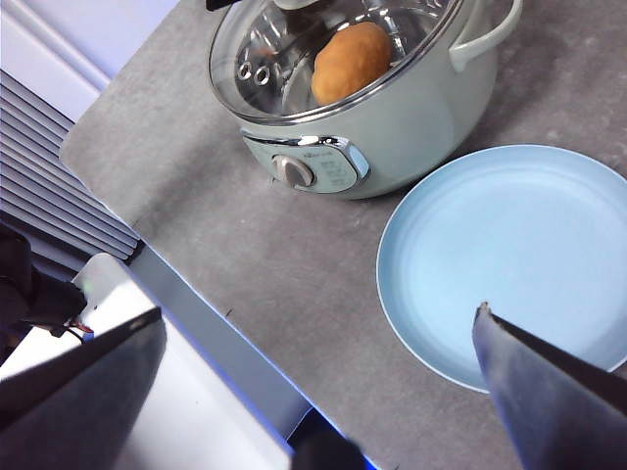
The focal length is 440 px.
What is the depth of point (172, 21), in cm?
79.6
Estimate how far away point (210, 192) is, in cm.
55.2
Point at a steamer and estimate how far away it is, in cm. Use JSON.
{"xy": [392, 117], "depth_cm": 33.4}
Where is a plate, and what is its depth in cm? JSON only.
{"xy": [508, 259], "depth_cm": 35.2}
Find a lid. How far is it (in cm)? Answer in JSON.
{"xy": [293, 49], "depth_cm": 46.3}
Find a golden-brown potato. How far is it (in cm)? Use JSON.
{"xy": [350, 61], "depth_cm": 38.7}
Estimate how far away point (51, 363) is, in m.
0.09
